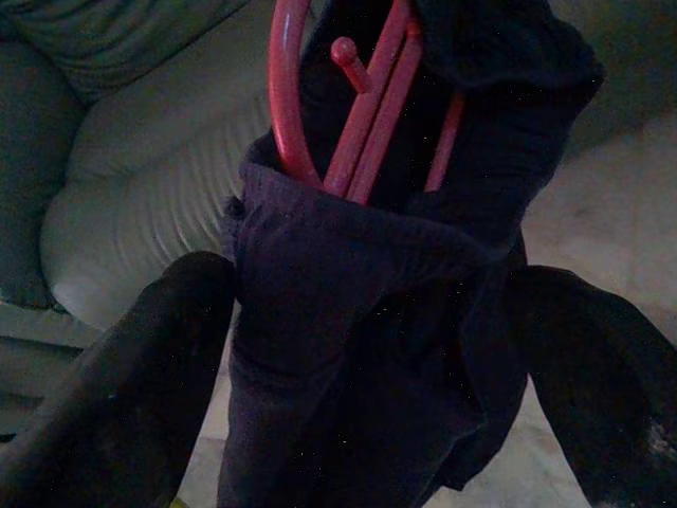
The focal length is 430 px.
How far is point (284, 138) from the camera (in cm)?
8.8
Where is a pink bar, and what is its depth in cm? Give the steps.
Pixel: (450, 129)
Edge pixels: (432, 190), (461, 92)
Size in the image = sqrt((461 - 432)^2 + (190 - 92)^2) = 102 px
True size: about 2.7 cm
Distance from the camera = focal length * true size / size in the image = 430 * 2.7 / 102 = 11.4 cm
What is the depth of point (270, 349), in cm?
8.8
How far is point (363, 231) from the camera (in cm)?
7.5
